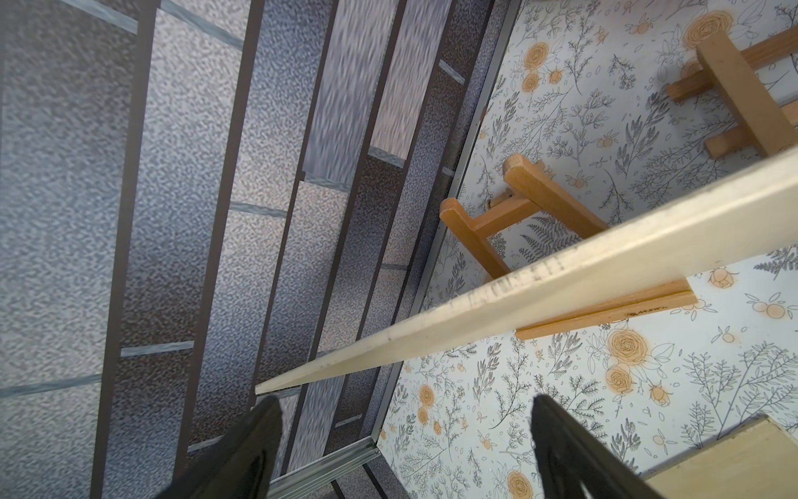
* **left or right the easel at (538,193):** right
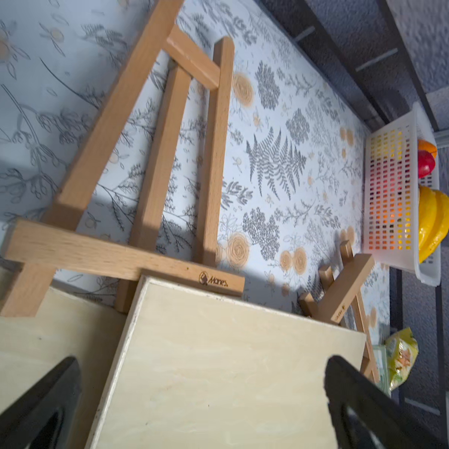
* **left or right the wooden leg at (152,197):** left
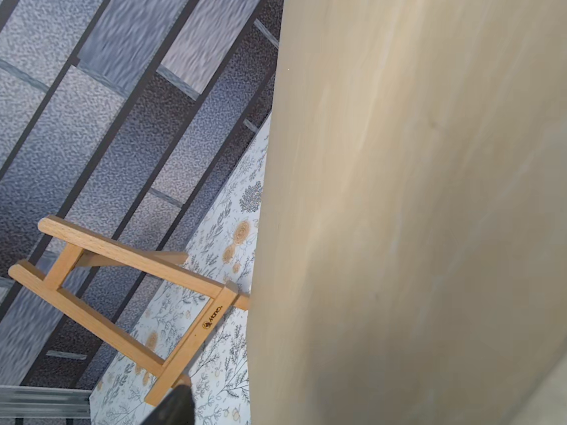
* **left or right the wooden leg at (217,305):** left
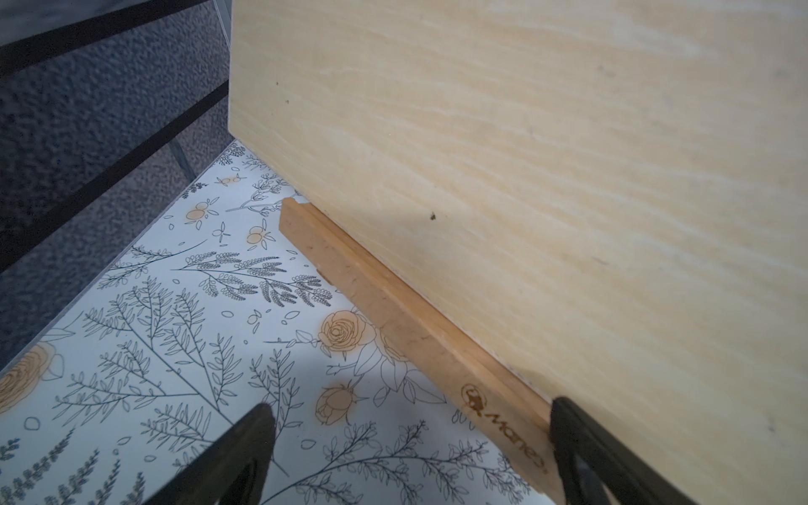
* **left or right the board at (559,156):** right
